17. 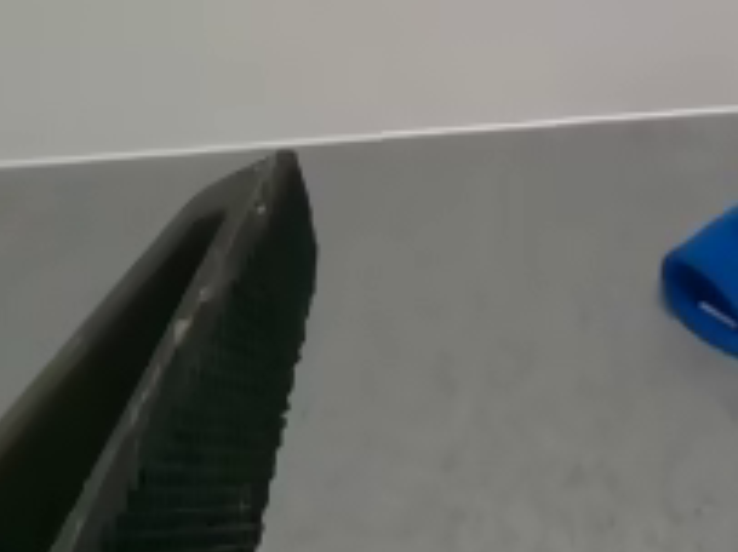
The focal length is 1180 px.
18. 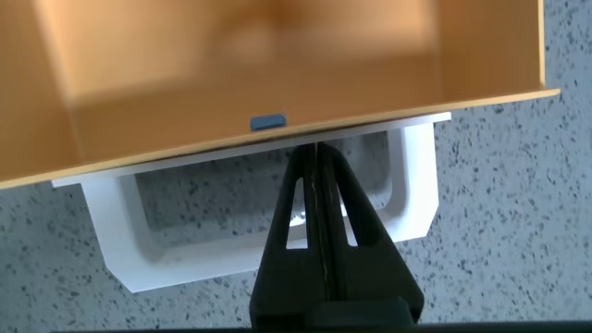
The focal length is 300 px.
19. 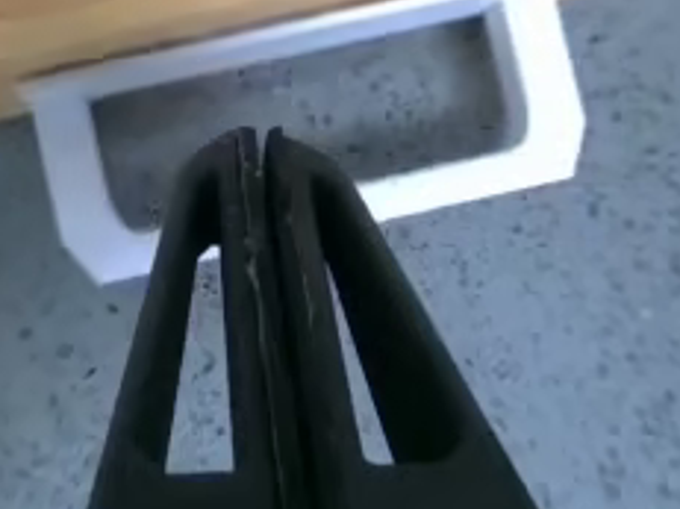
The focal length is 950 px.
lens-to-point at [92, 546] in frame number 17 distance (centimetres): 8
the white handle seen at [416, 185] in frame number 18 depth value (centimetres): 14
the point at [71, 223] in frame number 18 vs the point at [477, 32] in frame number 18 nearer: point at [477, 32] in frame number 18
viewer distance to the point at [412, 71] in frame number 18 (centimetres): 14
